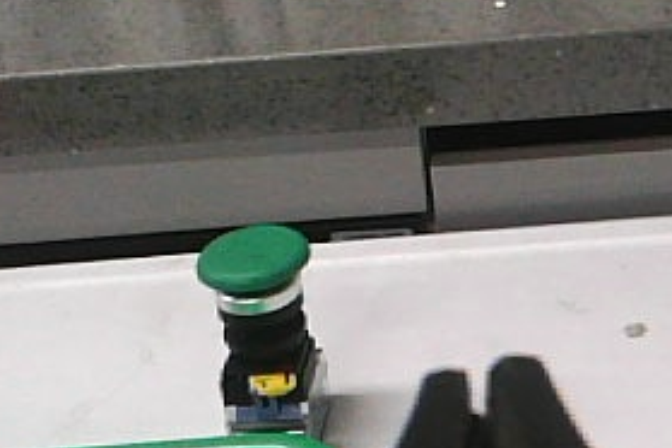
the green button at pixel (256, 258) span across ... 3.6 centimetres
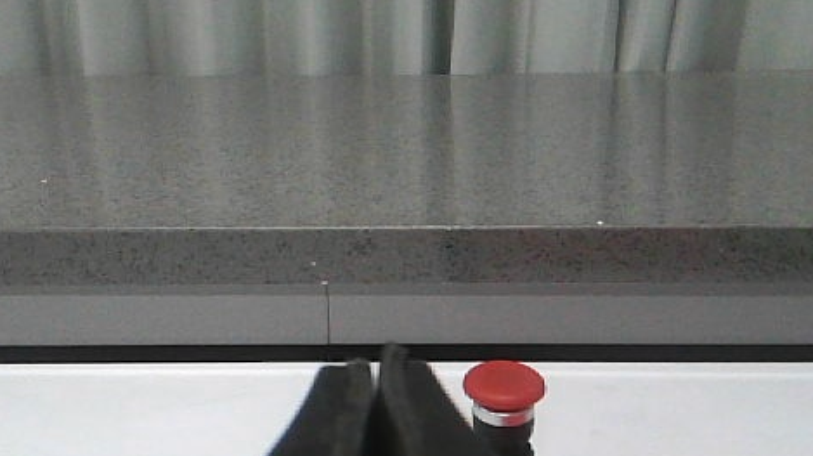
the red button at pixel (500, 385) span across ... 3.7 centimetres
